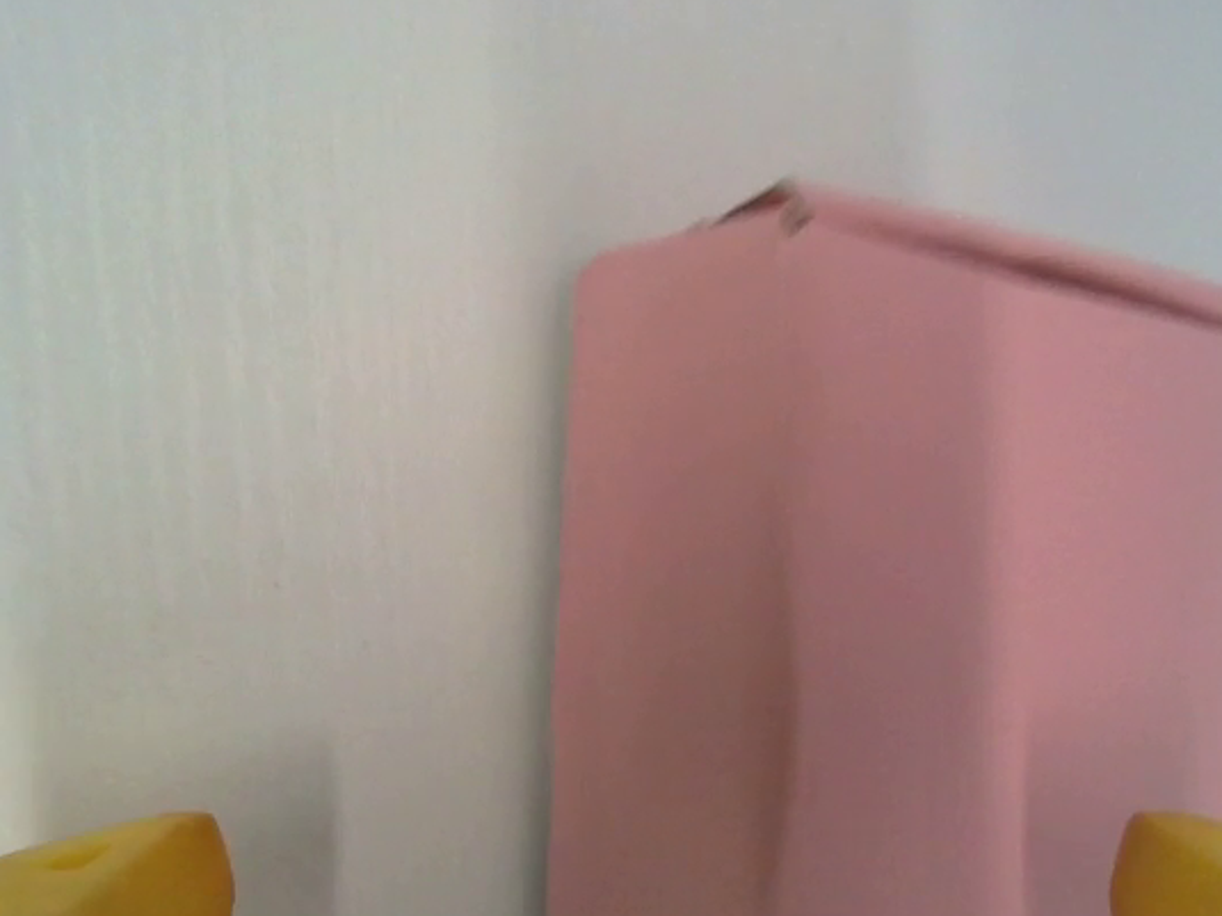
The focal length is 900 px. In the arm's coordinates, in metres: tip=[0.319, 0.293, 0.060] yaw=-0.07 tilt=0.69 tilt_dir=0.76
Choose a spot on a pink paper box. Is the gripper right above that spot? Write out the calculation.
Pink paper box: pixel (830, 604)
Where the gripper would land: (582, 788)
Offset right in the image ≈ 0.015 m
Offset up in the image ≈ 0.025 m
Image right, in the arm's axes = (cos(yaw), sin(yaw)) = (cos(-0.07), sin(-0.07)) = (0.998, -0.070)
Image up, in the arm's axes = (-sin(yaw), cos(yaw)) = (0.070, 0.998)
Move = offset right × image right + offset up × image up = 0.015 × (0.998, -0.070) + 0.025 × (0.070, 0.998) = (0.017, 0.024) m
New position = tip + move = (0.319, 0.293) + (0.017, 0.024) = (0.336, 0.317) m
Length of the move = √(0.017² + 0.024²) = 0.029 m
Lined up (within 0.02 m)? 0.029 ≥ 0.02, so no
